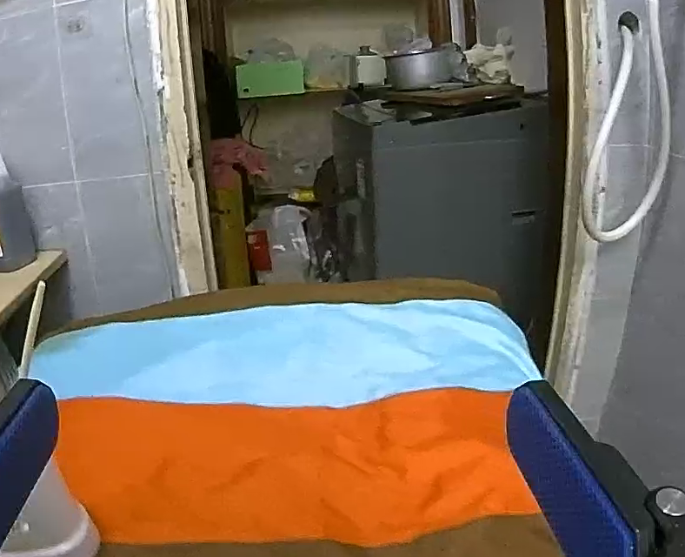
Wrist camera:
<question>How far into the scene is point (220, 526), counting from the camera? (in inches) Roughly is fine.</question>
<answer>approx. 13 inches</answer>
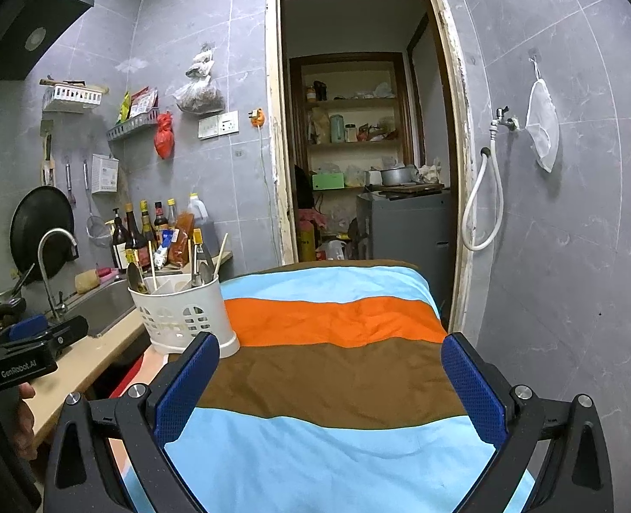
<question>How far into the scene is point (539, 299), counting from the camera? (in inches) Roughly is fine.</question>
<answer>approx. 24 inches</answer>
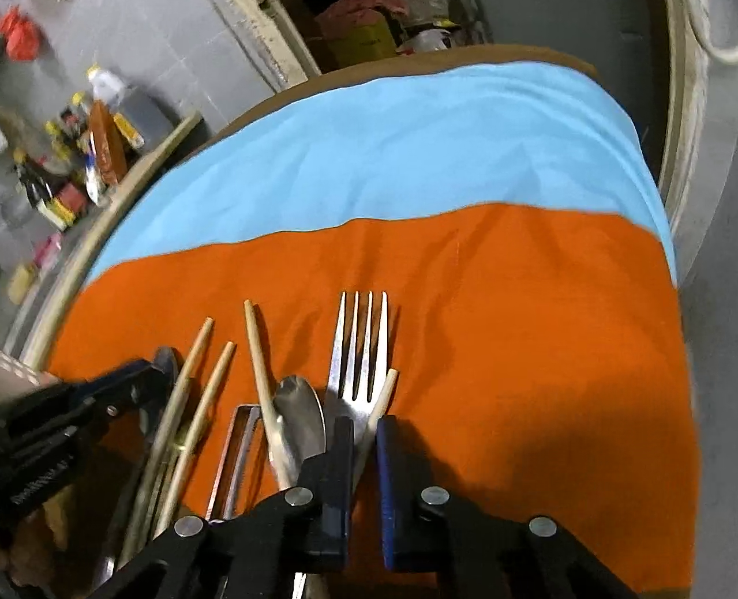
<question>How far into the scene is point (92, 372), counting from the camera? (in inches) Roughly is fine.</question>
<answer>approx. 9 inches</answer>
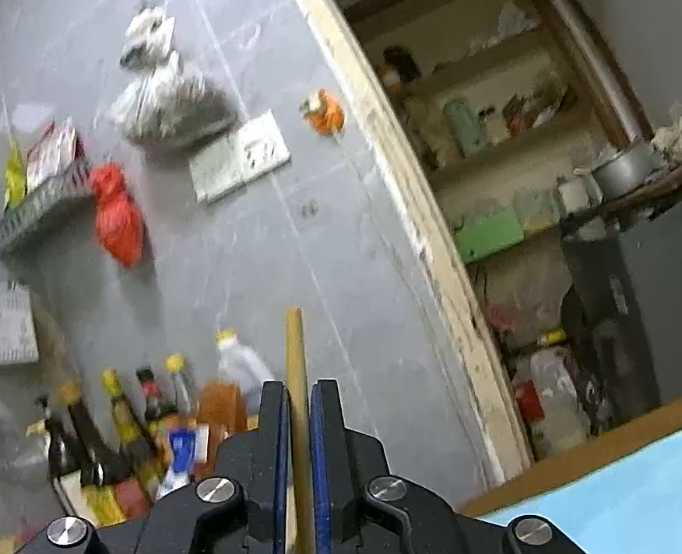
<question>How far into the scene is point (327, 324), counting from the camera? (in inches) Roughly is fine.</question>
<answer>approx. 29 inches</answer>
